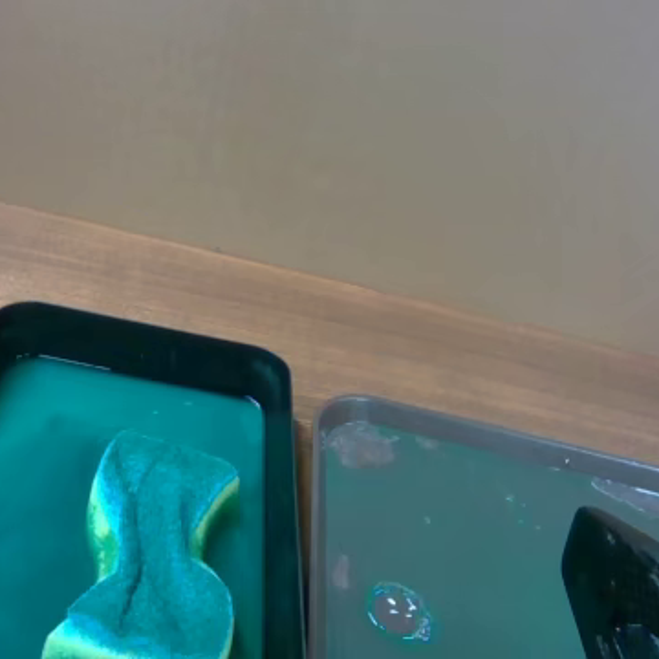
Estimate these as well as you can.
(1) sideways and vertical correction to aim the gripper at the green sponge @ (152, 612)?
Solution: 0.045 meters left; 0.128 meters down
